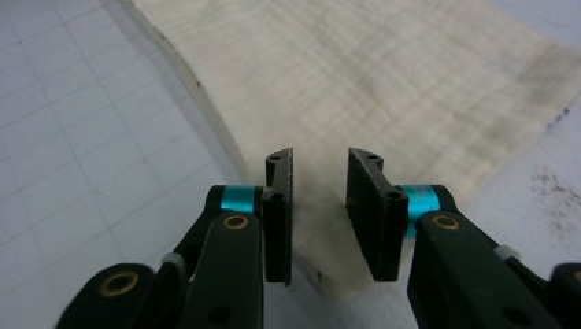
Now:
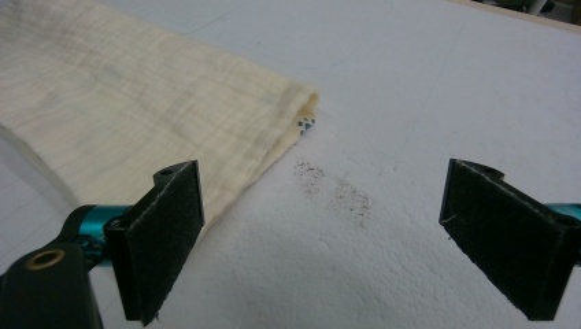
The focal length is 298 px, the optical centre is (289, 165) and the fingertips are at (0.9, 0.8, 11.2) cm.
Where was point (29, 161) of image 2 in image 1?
[186, 85]
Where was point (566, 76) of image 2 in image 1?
out of view
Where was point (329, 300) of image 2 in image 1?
out of view
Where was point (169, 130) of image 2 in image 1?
[355, 83]
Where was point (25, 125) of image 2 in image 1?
[188, 41]
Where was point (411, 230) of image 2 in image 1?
out of view
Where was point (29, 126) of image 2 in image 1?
[192, 44]
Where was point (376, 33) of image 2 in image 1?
out of view
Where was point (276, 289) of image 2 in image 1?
out of view
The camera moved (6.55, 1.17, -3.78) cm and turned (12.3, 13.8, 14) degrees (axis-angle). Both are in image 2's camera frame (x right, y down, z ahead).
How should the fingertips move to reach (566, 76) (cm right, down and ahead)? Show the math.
Same point in image 1: out of view, so can't triangulate
Estimated depth ~ 23.8 cm
Right of the camera ~ 22.3 cm
Down from the camera ~ -7.2 cm
Offset = (right, down, depth) - fingertips = (22.3, -7.2, 23.8) - (0.9, 0.8, 11.2) = (21.4, -8.0, 12.6) cm
Is that point where the fingertips would close? no
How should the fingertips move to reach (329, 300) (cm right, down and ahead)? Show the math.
Same point in image 1: out of view, so can't triangulate
Estimated depth ~ 12.8 cm
Right of the camera = (x - centre x) * depth / focal length = (329 - 289) * 12.8 / 298 = 1.7 cm
Down from the camera = (y - centre y) * depth / focal length = (300 - 165) * 12.8 / 298 = 5.8 cm
Offset = (right, down, depth) - fingertips = (1.7, 5.8, 12.8) - (0.9, 0.8, 11.2) = (0.8, 5.0, 1.6) cm
Is that point where the fingertips would close? no
